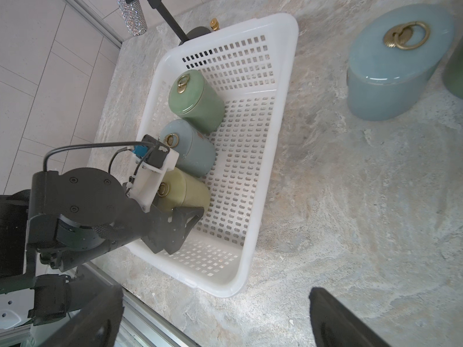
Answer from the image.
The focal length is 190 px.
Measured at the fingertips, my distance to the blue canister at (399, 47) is 27 cm.
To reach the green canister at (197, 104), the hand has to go left.
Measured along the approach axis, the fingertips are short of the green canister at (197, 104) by 29 cm.
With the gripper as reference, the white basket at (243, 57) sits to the right.
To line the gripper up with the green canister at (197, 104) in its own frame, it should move 3 cm left and 5 cm up.
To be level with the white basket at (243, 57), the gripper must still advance 31 cm.
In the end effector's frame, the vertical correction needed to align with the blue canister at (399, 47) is 11 cm up.
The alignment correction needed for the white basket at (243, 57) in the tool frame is 4 cm right and 12 cm up.
